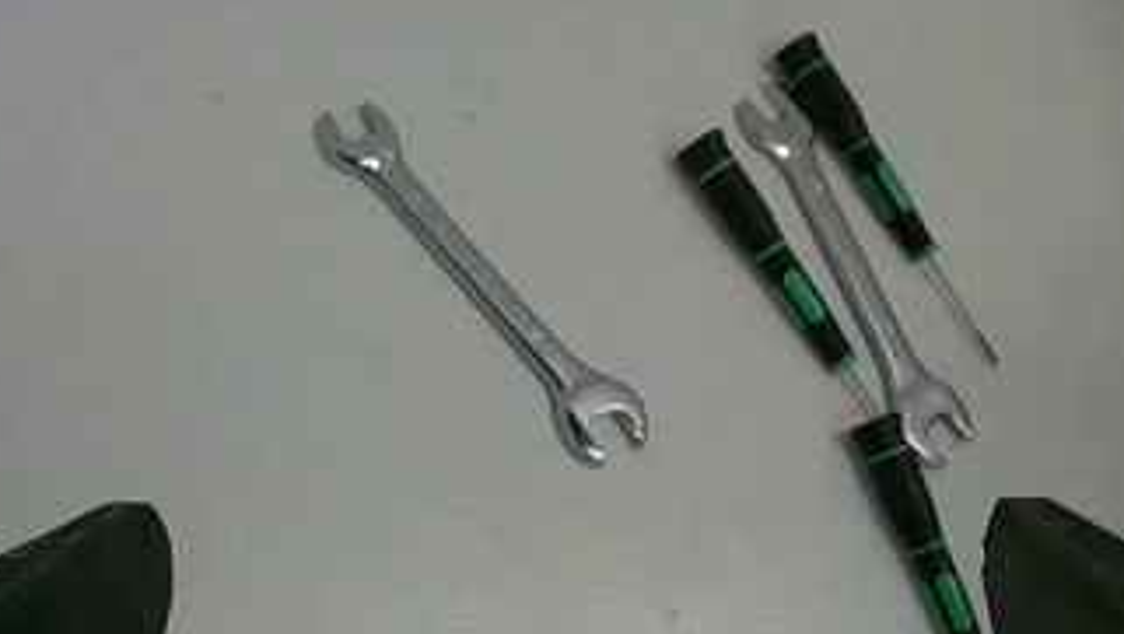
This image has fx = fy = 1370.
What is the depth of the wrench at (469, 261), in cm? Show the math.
Real size ≈ 11.8 cm
Edges: (364, 134), (601, 420)
Size in pixels = sqrt((601 - 364)^2 + (420 - 134)^2) = 371 px
Distance = focal length * real size / size in pixels = 1370 * 11.8 / 371 = 43.6 cm
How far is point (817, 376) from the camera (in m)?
0.477
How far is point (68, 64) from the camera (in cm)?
41.1
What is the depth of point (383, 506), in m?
0.403
